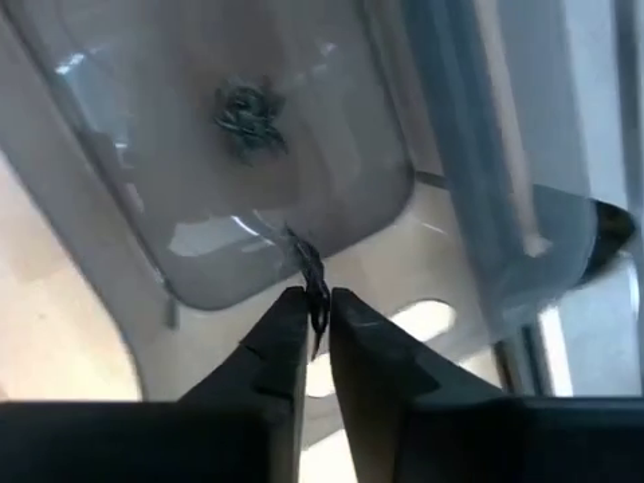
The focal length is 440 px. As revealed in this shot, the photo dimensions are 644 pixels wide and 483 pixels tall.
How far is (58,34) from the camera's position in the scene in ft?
0.464

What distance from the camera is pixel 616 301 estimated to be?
0.272 metres

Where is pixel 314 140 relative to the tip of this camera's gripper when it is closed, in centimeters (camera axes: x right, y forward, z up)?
(-0.4, 7.3, 6.0)

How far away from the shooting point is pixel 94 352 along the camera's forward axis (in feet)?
0.581

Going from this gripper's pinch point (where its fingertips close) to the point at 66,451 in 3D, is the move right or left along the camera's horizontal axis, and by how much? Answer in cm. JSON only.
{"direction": "left", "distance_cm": 2.1}

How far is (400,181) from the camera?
202 millimetres

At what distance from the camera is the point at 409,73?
185mm

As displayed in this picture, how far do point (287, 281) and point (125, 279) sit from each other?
0.226 ft

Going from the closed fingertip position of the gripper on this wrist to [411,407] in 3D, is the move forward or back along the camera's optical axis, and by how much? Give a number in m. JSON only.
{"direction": "back", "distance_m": 0.050}

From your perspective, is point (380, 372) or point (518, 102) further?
point (518, 102)

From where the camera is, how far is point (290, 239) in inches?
7.55

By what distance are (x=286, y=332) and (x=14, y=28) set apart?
14.3 centimetres

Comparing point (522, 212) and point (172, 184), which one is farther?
point (522, 212)

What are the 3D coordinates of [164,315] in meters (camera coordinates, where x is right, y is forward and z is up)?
(-0.068, 0.183, -0.032)

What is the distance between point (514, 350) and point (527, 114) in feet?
0.408

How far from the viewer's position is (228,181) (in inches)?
6.88

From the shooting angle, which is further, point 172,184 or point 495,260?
point 495,260

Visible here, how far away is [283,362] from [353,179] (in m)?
0.136

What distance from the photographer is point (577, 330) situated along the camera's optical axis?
26.6 cm

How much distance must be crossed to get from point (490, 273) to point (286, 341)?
0.157m

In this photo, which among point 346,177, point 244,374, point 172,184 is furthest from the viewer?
point 346,177

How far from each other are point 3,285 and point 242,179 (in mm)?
101

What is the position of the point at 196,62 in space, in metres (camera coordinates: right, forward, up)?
(-0.047, 0.158, 0.067)

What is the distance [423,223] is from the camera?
20.9cm

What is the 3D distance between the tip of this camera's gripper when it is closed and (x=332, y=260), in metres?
0.090

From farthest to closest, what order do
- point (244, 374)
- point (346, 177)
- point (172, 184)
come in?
point (346, 177)
point (172, 184)
point (244, 374)

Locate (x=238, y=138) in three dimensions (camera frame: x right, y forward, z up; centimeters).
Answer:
(-3.3, 17.0, 4.1)
